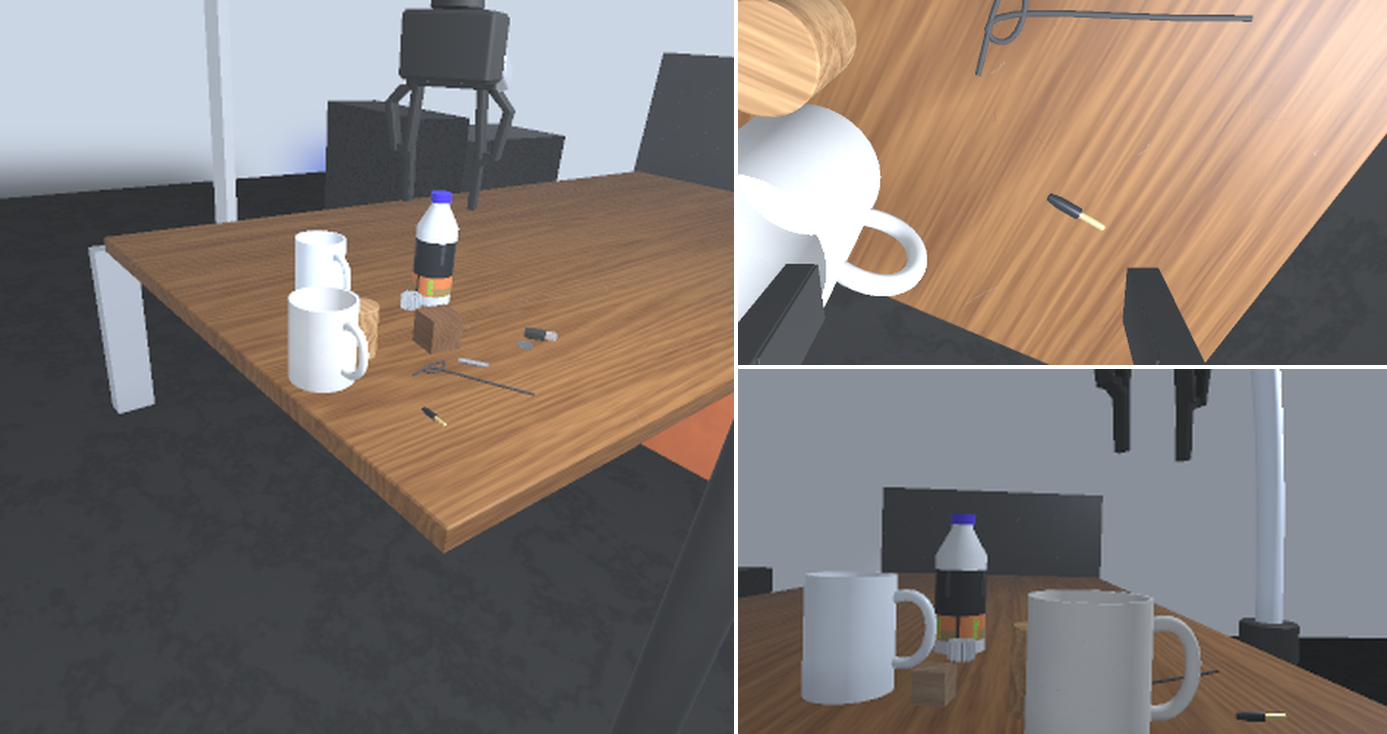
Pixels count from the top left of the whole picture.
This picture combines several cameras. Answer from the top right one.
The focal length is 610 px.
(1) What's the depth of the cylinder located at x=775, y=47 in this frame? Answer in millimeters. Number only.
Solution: 246
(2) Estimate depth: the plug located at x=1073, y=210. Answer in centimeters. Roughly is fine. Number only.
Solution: 35
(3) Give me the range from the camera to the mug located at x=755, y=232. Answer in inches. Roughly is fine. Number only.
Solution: 13
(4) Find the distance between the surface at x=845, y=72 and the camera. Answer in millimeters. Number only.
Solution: 319
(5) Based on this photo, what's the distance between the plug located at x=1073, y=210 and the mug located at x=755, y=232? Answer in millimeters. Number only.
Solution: 175
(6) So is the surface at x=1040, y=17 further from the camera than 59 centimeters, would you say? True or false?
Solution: false
